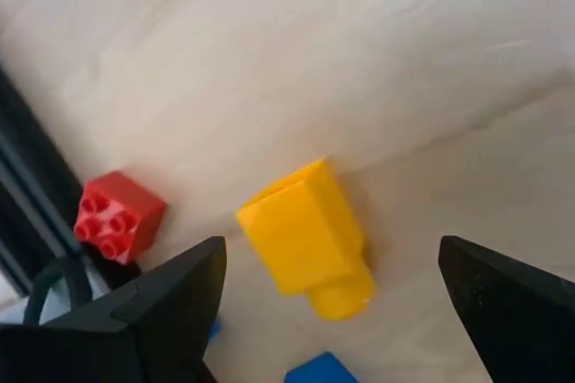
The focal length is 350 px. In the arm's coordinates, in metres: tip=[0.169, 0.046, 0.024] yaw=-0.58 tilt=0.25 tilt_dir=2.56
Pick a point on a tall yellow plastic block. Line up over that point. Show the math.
Tall yellow plastic block: at (296, 219)
Going straight down, the gripper lands at: (333, 244)
Offset right in the image ≈ -0.012 m
Offset up in the image ≈ 0.008 m
Image right, in the arm's axes = (cos(yaw), sin(yaw)) = (cos(-0.58), sin(-0.58)) = (0.836, -0.548)
Image up, in the arm's axes = (-sin(yaw), cos(yaw)) = (0.548, 0.836)
Move = offset right × image right + offset up × image up = -0.012 × (0.836, -0.548) + 0.008 × (0.548, 0.836) = (-0.006, 0.013) m
New position = tip + move = (0.169, 0.046) + (-0.006, 0.013) = (0.163, 0.059) m
Distance to move = √((-0.006)² + 0.013²) = 0.014 m
Lined up to begin with (within 0.02 m)? 0.014 < 0.02, so yes
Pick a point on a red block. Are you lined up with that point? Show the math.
Red block: at (120, 213)
Going straight down, the gripper lands at: (333, 244)
Offset right in the image ≈ -0.099 m
Offset up in the image ≈ -0.006 m (measured in the arm's xy plane; from this camera angle, the point appears above the landing spot)
Image right, in the arm's axes = (cos(yaw), sin(yaw)) = (cos(-0.58), sin(-0.58)) = (0.836, -0.548)
Image up, in the arm's axes = (-sin(yaw), cos(yaw)) = (0.548, 0.836)
Move = offset right × image right + offset up × image up = -0.099 × (0.836, -0.548) + (-0.006) × (0.548, 0.836) = (-0.086, 0.049) m
New position = tip + move = (0.169, 0.046) + (-0.086, 0.049) = (0.083, 0.095) m
Distance to move = √((-0.086)² + 0.049²) = 0.099 m
Lined up (within 0.02 m)? 0.099 ≥ 0.02, so no
